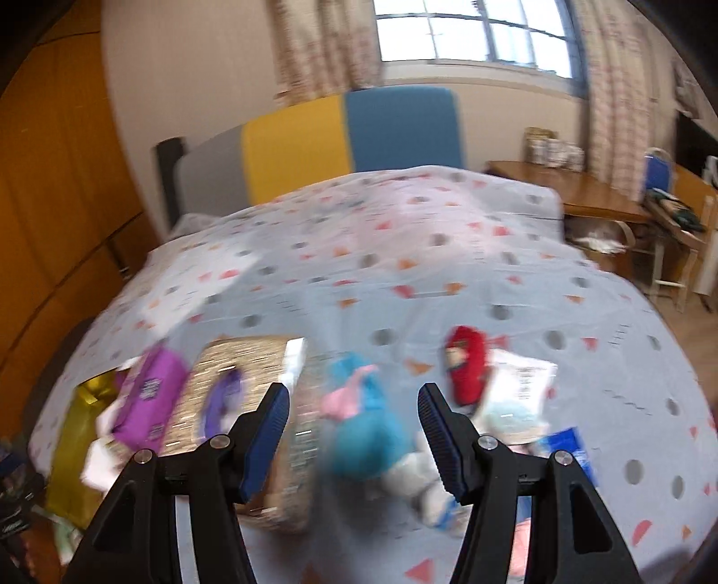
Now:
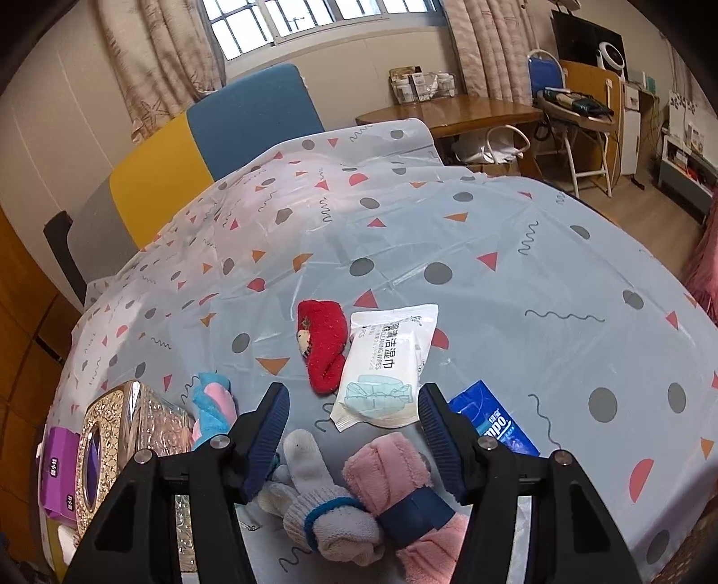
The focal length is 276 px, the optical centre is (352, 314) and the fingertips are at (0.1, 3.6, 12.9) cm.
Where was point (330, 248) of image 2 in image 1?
[478, 287]
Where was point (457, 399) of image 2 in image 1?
[557, 434]
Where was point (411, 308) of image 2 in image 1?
[536, 360]
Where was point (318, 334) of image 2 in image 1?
[474, 356]
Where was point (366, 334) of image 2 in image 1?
[505, 369]
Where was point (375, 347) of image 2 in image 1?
[512, 381]
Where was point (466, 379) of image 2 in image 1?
[563, 423]
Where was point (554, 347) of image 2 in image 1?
[616, 422]
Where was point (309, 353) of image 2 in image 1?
[463, 369]
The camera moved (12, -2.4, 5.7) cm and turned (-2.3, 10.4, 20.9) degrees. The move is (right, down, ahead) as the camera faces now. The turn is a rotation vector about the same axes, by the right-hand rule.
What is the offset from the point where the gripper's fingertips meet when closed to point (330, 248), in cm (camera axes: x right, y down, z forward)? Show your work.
Same point in image 1: (478, 287)
Lens distortion: too large to triangulate
Depth: about 35.2 cm
Right of the camera = (x - centre x) * depth / focal length = (330 - 352) * 35.2 / 276 = -2.8 cm
Down from the camera = (y - centre y) * depth / focal length = (248 - 314) * 35.2 / 276 = -8.4 cm
Offset = (right, down, depth) - fingertips = (-2.8, -8.4, 35.2) - (0.1, 3.6, 12.9) = (-2.9, -12.0, 22.3) cm
Is that point where the fingertips would close? no
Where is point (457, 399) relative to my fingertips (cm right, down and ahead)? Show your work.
Same point in image 1: (557, 434)
Lens distortion: too large to triangulate
Depth: about 17.9 cm
Right of the camera: about 7.4 cm
Down from the camera: about 6.0 cm
Offset = (right, down, depth) - fingertips = (7.4, 6.0, 17.9) - (0.1, 3.6, 12.9) = (7.3, 2.4, 5.0) cm
Is that point where the fingertips would close? no
